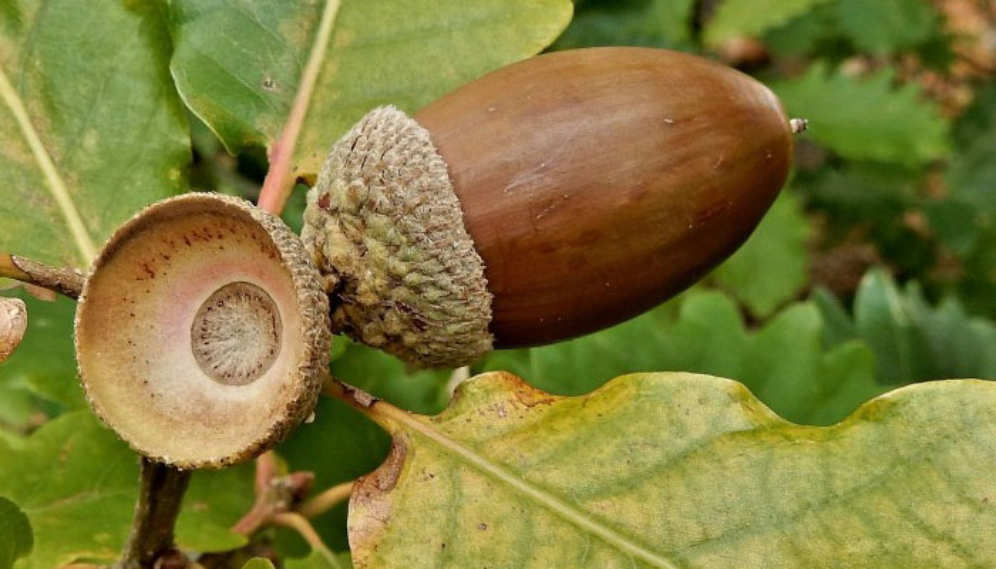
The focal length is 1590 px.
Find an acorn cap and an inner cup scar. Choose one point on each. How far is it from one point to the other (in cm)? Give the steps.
Acorn cap: at (204, 330), depth ≈ 10.5 cm
Inner cup scar: at (236, 334), depth ≈ 10.5 cm
Gap across the image ≈ 0.2 cm
Depth gap = 10.5 - 10.5 = 0.0 cm
Distance = sqrt(gap across the image^2 + depth gap^2) = sqrt(0.2^2 + 0.0^2) = 0.2 cm
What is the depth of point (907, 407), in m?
0.097
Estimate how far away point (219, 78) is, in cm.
11.3
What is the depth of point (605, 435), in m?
0.101
